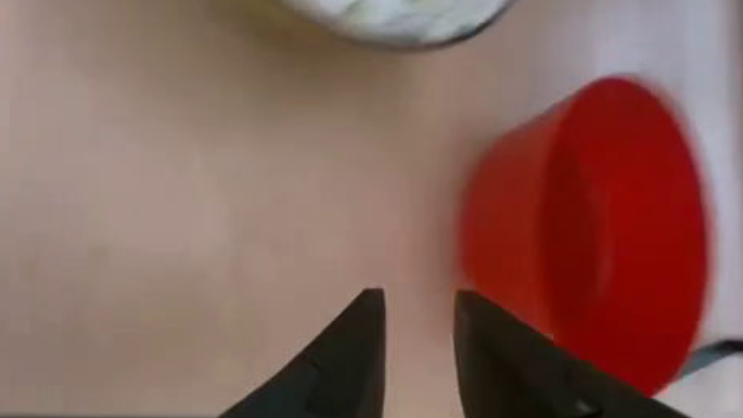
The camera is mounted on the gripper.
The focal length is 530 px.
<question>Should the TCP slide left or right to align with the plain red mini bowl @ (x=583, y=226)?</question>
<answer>right</answer>
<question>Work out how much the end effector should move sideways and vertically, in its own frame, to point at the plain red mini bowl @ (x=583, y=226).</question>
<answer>8.8 cm right / 2.6 cm down</answer>
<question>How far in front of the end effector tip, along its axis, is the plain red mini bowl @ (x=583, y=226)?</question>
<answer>about 13.9 cm</answer>
